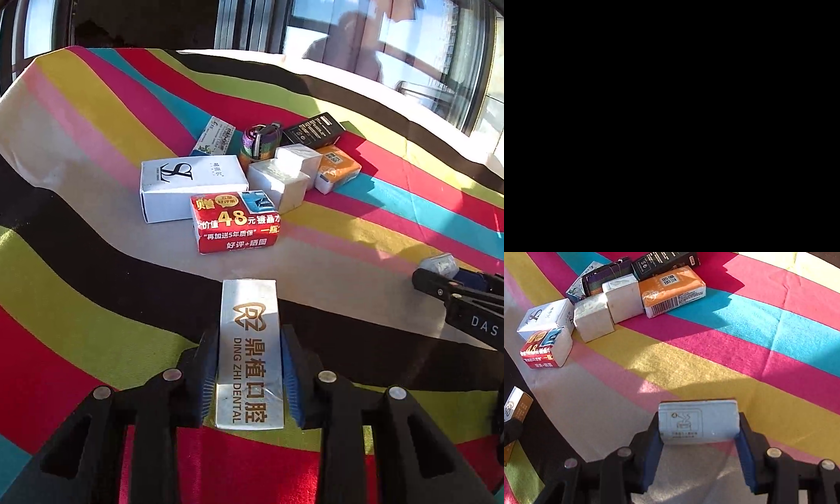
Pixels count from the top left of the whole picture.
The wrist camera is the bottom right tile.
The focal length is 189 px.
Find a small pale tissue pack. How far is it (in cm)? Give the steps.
Location: (697, 418)
Edges: (658, 424), (739, 420)
Size in the image = √((739 − 658)² + (424 − 420)²) = 81 px
Actual size ≈ 4.5 cm
Depth = focal length × actual size ÷ size in the image = 189 × 4.5 ÷ 81 = 10.5 cm
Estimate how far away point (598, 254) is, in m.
0.256
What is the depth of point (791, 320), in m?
0.191
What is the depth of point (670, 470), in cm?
10.6
